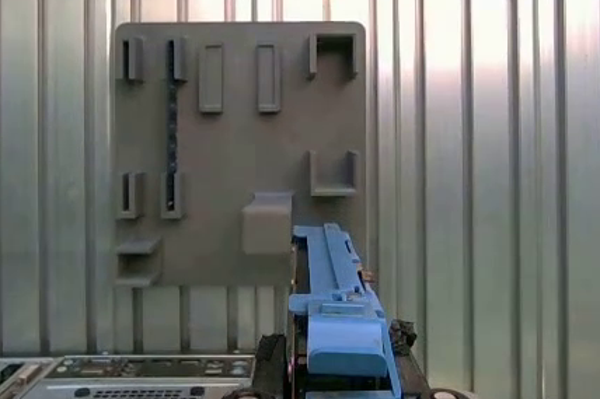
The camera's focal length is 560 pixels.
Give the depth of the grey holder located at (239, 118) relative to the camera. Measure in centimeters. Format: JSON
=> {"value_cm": 45.3}
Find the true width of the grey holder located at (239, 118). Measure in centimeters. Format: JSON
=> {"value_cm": 20.5}
